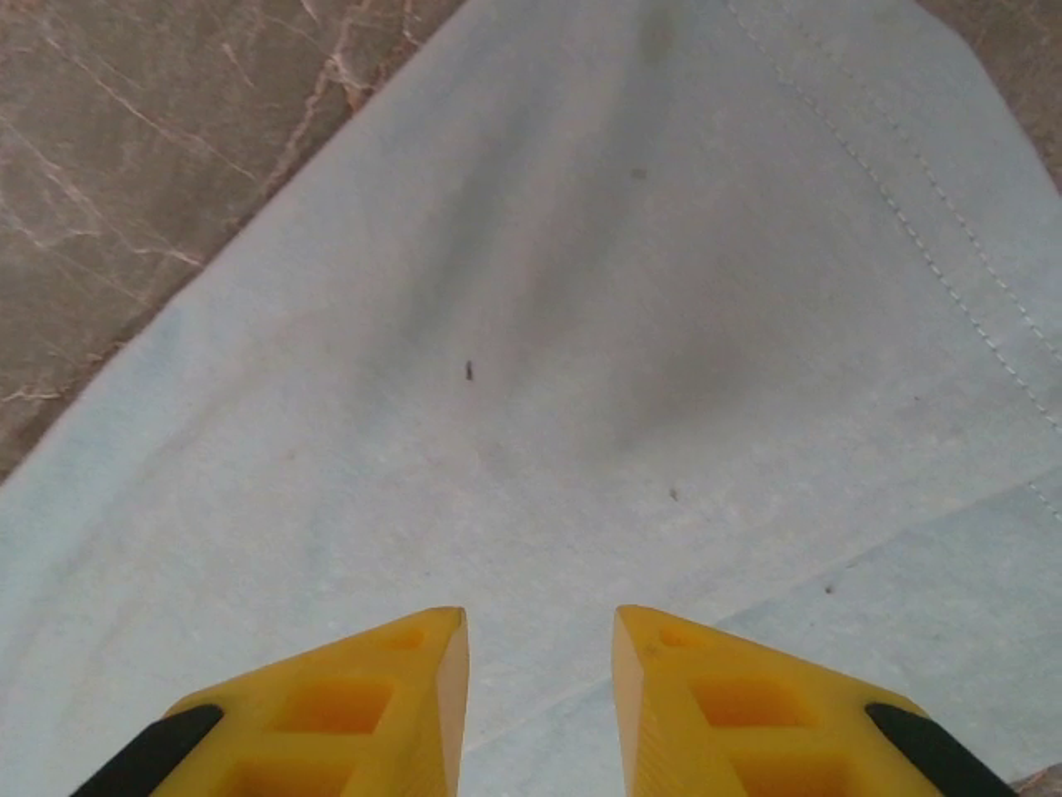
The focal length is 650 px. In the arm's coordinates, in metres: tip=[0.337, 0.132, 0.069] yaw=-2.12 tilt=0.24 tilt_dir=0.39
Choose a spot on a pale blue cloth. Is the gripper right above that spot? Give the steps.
Pale blue cloth: pixel (735, 248)
Spot straight below the gripper: (586, 480)
Gap right in the picture ≈ 0.027 m
Gap up in the picture ≈ 0.050 m
Picture right, in the arm's axes = (cos(yaw), sin(yaw)) = (cos(-2.12), sin(-2.12)) = (-0.522, -0.853)
Picture up, in the arm's axes = (-sin(yaw), cos(yaw)) = (0.853, -0.522)
Move = gap right × picture right + gap up × picture up = 0.027 × (-0.522, -0.853) + 0.050 × (0.853, -0.522) = (0.029, -0.049) m
New position = tip + move = (0.337, 0.132) + (0.029, -0.049) = (0.366, 0.083) m
Distance to move = √(0.029² + (-0.049)²) = 0.057 m
Lined up (within 0.02 m)? 0.057 ≥ 0.02, so no
